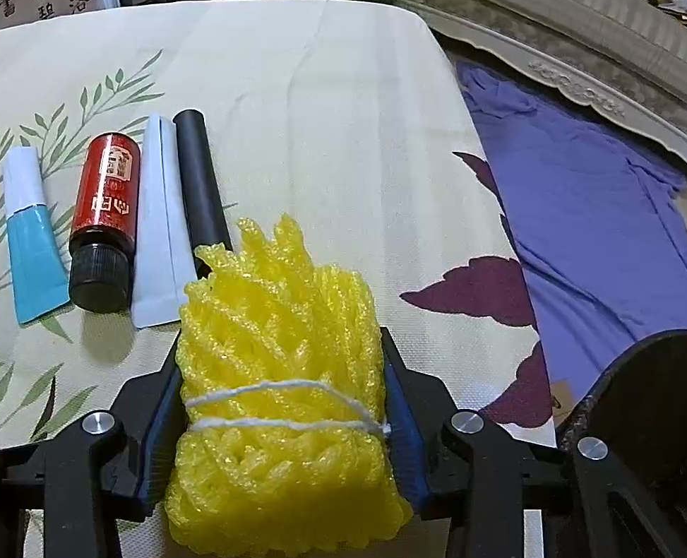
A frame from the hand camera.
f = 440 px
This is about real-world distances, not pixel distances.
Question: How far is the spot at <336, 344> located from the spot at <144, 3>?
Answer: 152.0 centimeters

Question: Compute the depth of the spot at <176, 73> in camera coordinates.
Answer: 21.1 centimeters

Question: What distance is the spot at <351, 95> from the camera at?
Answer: 20.4 centimeters

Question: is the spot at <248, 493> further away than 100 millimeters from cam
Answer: nope

